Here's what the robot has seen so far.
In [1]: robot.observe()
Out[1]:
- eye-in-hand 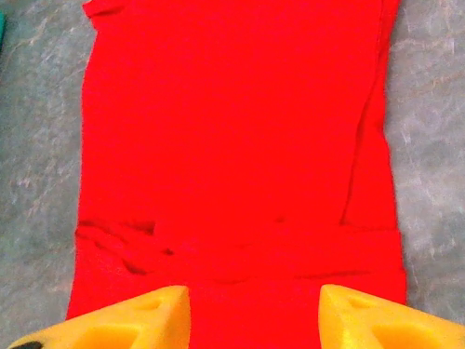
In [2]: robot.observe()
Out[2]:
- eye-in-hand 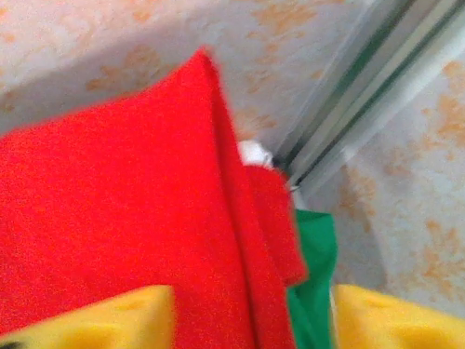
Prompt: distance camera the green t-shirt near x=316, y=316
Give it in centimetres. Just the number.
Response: 23.0

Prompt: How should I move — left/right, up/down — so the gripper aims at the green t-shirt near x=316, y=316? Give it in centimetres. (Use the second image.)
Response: 4.0 right / 11.5 down

